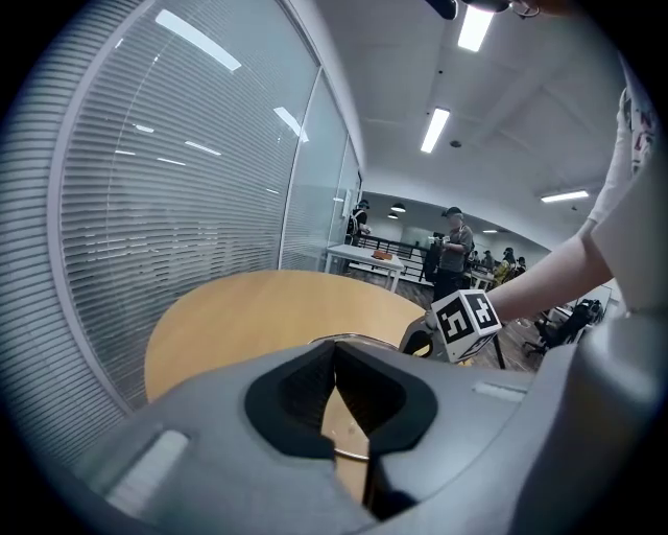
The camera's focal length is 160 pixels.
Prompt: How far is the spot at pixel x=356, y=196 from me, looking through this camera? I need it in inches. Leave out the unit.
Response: 145

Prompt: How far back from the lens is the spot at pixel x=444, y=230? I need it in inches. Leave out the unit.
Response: 168

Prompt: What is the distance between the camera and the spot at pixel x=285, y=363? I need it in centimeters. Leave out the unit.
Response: 7

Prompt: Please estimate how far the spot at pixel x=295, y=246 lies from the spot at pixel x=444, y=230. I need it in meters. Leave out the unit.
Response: 4.87

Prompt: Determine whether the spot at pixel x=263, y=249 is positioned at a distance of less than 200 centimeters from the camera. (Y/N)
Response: Y

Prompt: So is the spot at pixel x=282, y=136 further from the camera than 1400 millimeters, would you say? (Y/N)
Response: N

